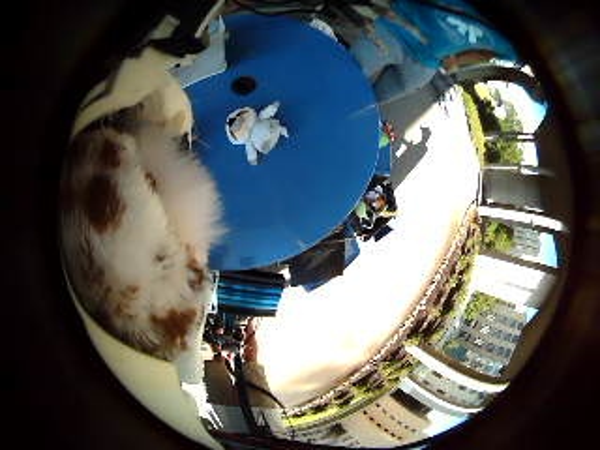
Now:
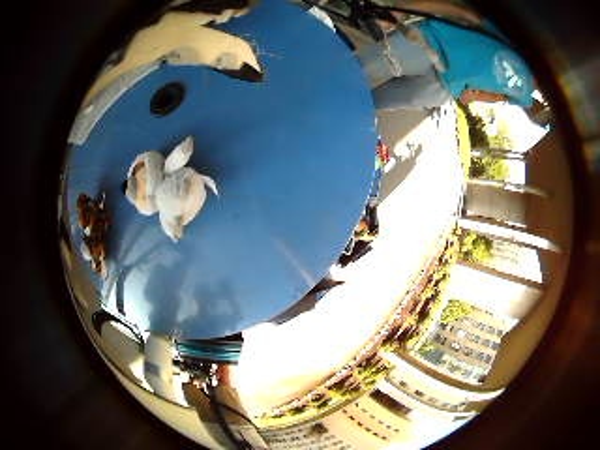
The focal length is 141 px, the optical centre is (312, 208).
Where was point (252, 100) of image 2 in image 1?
[297, 91]
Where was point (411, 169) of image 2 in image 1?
[423, 154]
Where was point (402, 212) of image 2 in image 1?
[419, 197]
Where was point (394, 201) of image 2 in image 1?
[410, 185]
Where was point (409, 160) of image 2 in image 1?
[420, 145]
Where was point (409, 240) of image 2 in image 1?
[429, 226]
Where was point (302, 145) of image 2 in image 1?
[329, 116]
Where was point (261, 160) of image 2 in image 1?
[306, 123]
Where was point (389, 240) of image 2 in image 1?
[407, 222]
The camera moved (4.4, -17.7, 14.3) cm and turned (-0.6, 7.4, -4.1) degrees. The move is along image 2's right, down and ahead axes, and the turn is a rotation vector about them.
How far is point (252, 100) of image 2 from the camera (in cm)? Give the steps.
In image 1: (297, 91)
Lens distortion: too large to triangulate
Depth by eye ≈ 20.6 cm
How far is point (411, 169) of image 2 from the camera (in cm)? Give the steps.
In image 1: (423, 154)
Lens distortion: too large to triangulate
Depth by eye ≈ 221.7 cm
